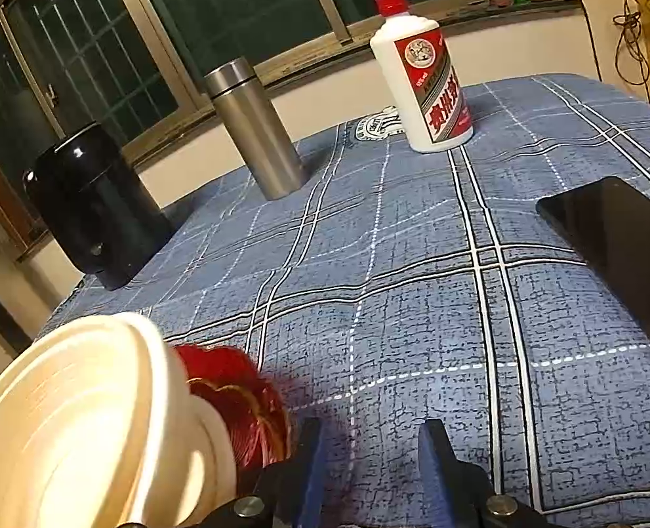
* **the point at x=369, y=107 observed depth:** 128 centimeters
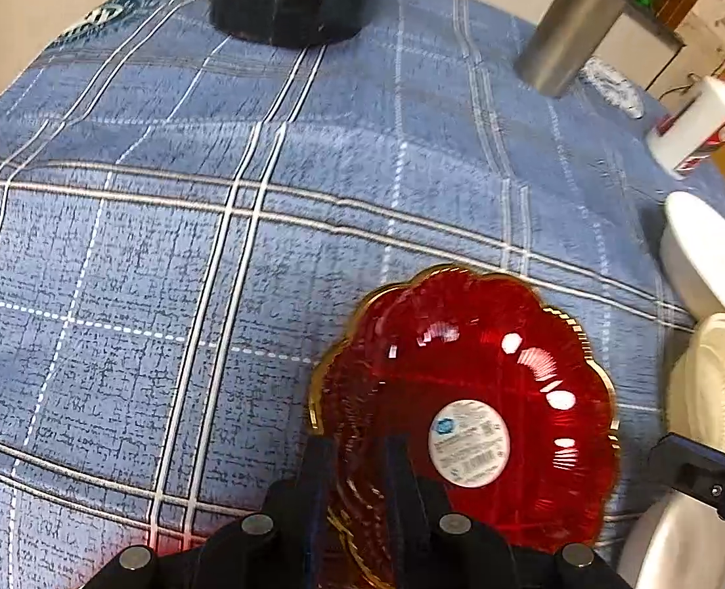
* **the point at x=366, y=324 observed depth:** 17 centimeters
